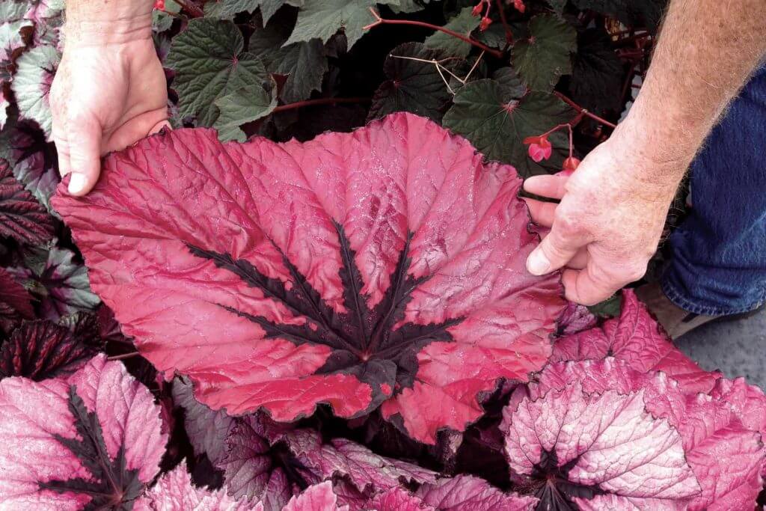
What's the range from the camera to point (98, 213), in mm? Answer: ~528 mm.
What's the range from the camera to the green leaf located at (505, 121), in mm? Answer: ~764 mm.
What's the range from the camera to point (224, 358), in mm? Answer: ~519 mm.
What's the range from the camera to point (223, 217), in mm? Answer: ~544 mm.
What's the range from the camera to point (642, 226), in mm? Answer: ~589 mm.
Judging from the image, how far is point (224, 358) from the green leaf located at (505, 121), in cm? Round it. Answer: ~39 cm.
